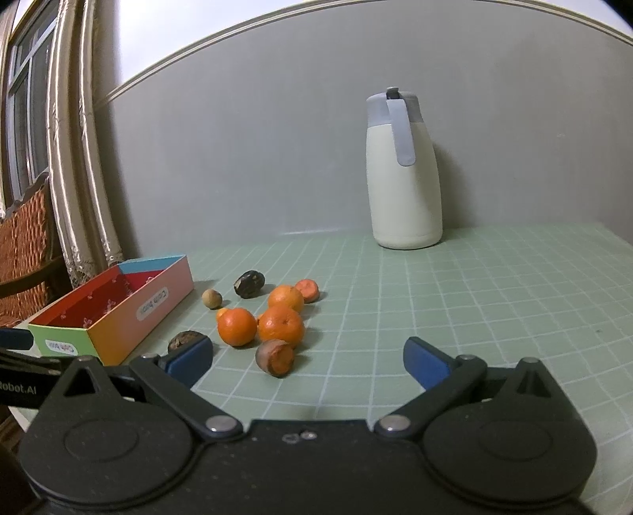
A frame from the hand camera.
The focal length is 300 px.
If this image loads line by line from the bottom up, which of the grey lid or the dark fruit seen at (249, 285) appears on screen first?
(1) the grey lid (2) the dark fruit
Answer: 2
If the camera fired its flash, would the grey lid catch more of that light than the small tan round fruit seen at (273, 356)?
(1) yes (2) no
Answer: 2
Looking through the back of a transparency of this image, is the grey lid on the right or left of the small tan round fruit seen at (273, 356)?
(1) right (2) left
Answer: 2
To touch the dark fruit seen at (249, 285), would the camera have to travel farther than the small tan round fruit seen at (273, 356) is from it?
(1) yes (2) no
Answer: 1
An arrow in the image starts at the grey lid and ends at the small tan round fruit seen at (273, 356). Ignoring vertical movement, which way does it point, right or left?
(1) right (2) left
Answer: 2
